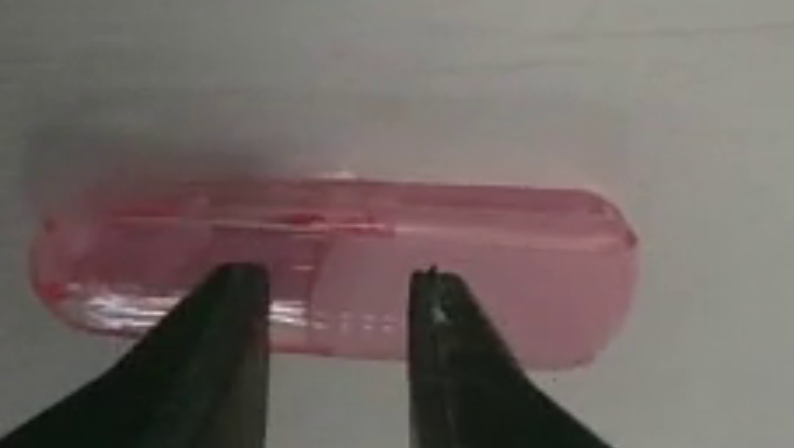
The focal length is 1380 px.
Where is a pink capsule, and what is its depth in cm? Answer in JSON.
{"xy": [547, 253], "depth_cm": 19.7}
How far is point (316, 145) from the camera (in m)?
0.19
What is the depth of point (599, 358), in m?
0.22
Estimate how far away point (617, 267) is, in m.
0.20
